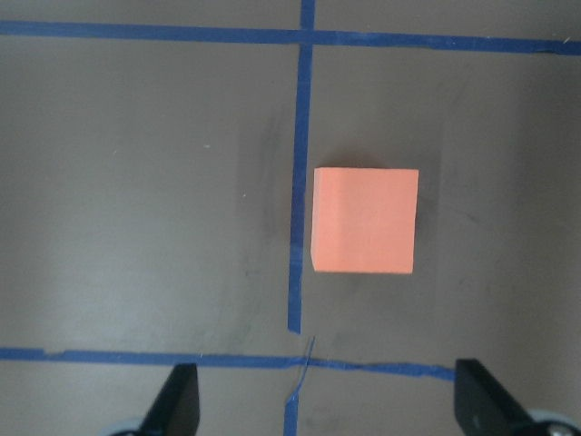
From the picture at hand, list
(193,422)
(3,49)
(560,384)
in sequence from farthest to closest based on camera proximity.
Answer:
(560,384)
(3,49)
(193,422)

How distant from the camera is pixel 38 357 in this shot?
1.057 ft

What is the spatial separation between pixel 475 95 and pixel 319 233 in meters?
0.16

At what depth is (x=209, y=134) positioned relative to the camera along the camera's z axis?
0.995ft

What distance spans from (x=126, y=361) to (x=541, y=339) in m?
0.32

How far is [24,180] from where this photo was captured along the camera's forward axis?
306mm

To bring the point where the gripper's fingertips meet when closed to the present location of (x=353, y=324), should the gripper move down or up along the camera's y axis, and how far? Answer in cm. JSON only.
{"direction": "down", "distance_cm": 2.4}

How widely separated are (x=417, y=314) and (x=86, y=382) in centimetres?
26.1

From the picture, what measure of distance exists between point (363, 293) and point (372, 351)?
46mm

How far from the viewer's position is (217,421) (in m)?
0.33

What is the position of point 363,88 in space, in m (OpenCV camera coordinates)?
(0.048, -0.090, 0.300)

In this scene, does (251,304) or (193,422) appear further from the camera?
(251,304)

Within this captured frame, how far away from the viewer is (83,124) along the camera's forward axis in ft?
0.99

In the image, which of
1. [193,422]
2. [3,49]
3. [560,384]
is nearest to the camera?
[193,422]

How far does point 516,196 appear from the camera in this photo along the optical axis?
30.9cm

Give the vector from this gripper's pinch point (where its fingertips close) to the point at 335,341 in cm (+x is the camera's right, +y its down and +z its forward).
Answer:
(1.9, 3.6, 16.2)

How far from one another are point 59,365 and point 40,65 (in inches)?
8.82

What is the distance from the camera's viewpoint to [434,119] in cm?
30.2

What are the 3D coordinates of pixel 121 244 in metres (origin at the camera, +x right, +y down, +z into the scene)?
(-0.130, 0.022, 0.312)

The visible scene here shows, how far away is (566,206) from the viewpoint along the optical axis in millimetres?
310

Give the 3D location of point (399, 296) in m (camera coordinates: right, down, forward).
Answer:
(0.079, 0.062, 0.318)

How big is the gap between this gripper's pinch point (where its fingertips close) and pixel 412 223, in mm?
115

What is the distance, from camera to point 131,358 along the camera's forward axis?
1.058ft

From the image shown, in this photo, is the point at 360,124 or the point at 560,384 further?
the point at 560,384

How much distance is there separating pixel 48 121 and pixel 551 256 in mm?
384

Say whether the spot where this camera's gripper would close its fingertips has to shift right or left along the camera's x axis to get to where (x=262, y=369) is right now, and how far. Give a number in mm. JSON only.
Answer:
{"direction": "left", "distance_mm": 36}

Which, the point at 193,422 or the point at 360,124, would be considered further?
the point at 360,124
